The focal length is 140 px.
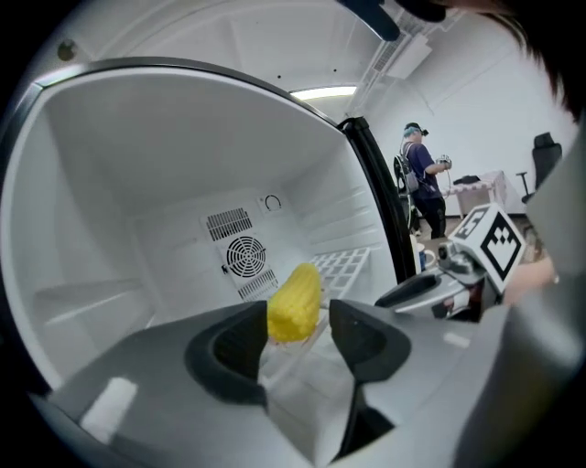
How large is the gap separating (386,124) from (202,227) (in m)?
4.21

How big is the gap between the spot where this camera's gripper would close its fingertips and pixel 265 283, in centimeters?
19.2

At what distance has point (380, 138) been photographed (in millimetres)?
2868

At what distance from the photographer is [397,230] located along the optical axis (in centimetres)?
24.2

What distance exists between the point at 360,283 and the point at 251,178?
34.5 centimetres

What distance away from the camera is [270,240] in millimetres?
312

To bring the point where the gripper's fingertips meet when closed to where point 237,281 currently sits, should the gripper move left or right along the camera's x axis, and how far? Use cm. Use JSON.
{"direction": "left", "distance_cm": 11.5}

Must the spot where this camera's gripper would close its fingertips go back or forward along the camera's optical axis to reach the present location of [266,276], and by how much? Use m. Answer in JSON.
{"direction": "forward", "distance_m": 0.175}

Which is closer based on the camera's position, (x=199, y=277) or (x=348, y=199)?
(x=199, y=277)

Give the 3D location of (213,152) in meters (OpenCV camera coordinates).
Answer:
(-0.098, -0.099, 0.139)

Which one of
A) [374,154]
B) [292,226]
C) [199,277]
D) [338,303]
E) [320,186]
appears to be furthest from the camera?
[292,226]

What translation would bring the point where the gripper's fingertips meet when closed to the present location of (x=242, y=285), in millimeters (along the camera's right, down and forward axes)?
(-108, 46, 135)

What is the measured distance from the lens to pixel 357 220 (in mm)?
274

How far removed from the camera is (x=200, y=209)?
0.22 meters

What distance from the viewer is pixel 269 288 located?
11.21 inches

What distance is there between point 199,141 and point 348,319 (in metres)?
0.20

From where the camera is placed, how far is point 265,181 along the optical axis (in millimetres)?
298

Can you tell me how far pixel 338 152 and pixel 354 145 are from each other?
0.04 meters

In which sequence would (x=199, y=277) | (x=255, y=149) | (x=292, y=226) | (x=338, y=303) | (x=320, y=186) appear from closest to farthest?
(x=338, y=303) < (x=255, y=149) < (x=199, y=277) < (x=320, y=186) < (x=292, y=226)

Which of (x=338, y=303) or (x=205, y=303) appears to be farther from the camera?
(x=205, y=303)

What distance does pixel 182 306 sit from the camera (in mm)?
168

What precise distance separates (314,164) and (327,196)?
0.08 metres

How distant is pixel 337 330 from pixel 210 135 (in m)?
0.21

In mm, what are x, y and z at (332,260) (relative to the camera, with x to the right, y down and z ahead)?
(84, 61, 297)

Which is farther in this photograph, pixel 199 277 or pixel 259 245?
pixel 259 245

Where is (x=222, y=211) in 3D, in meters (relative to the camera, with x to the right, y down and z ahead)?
(-0.142, -0.043, 0.250)

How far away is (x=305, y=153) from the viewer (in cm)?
23.8
